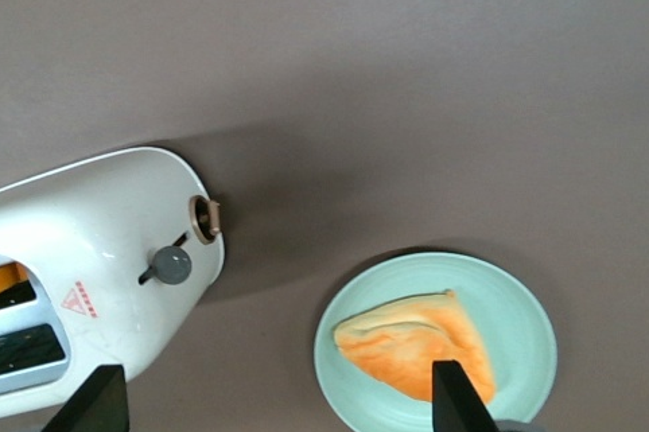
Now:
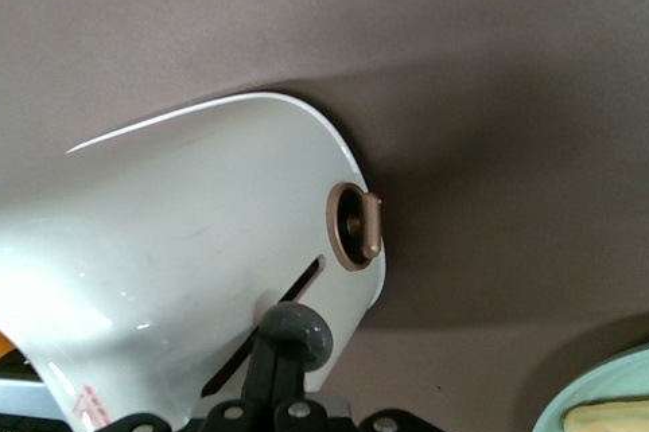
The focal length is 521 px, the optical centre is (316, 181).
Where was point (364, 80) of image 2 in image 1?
[205, 139]
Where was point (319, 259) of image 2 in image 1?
[186, 233]
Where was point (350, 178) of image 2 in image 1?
[200, 193]
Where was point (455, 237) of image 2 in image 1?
[264, 229]
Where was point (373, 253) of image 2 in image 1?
[216, 232]
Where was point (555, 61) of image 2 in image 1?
[304, 127]
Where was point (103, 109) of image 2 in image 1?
[14, 164]
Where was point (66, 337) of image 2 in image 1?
[68, 255]
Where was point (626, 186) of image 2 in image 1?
[346, 189]
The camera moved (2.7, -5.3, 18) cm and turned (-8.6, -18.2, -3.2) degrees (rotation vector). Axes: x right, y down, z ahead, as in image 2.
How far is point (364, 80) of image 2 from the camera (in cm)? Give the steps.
Same point in image 1: (205, 139)
Lens distortion: small
Corrected for the turn = (205, 139) rotated by (8.6, 18.2, 3.2) degrees = (377, 58)
Parallax in y = 58 - 80 = -22 px
Pixels from centre = 58 - 181 = -123 px
Depth = (focal length * move down - pixels from centre * move ahead) / parallax = (521 * (-5.3) - (-123) * 18) / (-22) = (-2761.3 - (-2214)) / (-22) = -547.3 / (-22) = 24.9 cm
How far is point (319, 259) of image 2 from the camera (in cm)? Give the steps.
Same point in image 1: (186, 233)
Lens distortion: small
Corrected for the turn = (186, 233) rotated by (8.6, 18.2, 3.2) degrees = (354, 151)
Parallax in y = 151 - 259 = -108 px
Pixels from centre = 151 - 181 = -30 px
Depth = (focal length * move down - pixels from centre * move ahead) / parallax = (521 * (-5.3) - (-30) * 18) / (-108) = (-2761.3 - (-540)) / (-108) = -2221.3 / (-108) = 20.6 cm
